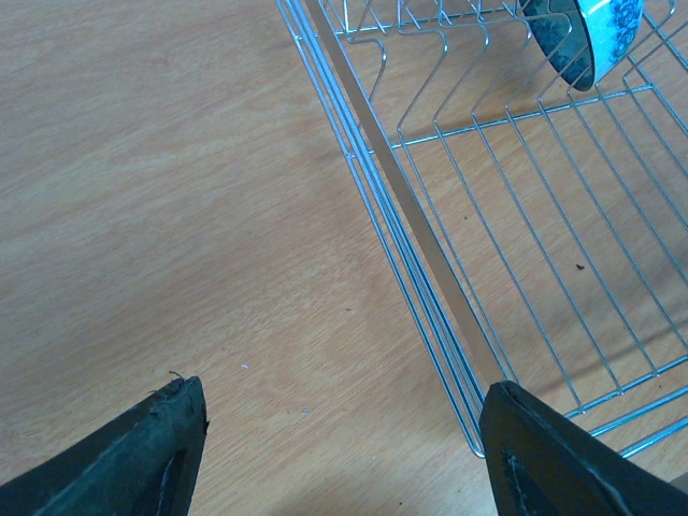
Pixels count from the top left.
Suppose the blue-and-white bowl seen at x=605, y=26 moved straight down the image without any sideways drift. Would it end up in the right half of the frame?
yes
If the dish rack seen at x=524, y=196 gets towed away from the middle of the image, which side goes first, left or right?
right
